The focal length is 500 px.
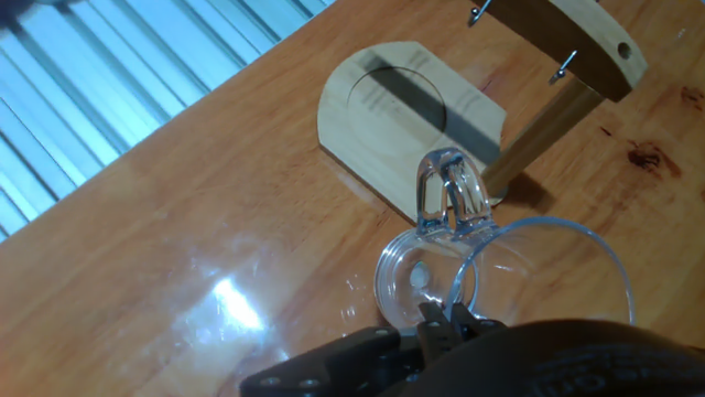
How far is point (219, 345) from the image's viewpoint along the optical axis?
0.405 metres

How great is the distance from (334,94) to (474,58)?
0.156 m

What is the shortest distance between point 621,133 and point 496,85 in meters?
0.138

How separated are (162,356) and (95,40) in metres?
0.302

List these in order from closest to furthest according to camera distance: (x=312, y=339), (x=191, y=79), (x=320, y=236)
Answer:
(x=312, y=339) → (x=320, y=236) → (x=191, y=79)

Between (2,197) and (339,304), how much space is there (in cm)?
30.0

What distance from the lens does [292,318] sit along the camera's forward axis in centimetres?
41.9

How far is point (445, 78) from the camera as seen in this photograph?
499 millimetres

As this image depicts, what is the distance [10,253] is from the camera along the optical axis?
15.96 inches

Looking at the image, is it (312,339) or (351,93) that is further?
(351,93)

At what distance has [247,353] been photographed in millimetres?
406

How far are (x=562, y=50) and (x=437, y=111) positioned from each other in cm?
20.4

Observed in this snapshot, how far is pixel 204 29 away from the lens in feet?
1.623

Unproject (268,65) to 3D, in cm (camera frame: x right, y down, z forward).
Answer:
(-8.9, -13.2, 48.9)

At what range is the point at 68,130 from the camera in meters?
0.446

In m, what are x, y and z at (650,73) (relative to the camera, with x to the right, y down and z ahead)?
(0.316, -0.138, 0.543)

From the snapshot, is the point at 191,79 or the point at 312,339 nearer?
the point at 312,339

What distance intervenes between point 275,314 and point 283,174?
0.125m

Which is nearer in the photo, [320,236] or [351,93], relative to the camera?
[320,236]

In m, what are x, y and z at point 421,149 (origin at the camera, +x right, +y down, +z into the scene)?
(0.059, -0.049, 0.474)

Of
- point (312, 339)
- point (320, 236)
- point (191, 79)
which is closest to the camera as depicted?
point (312, 339)

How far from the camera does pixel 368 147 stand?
1.537ft

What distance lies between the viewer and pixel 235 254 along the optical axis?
0.429m
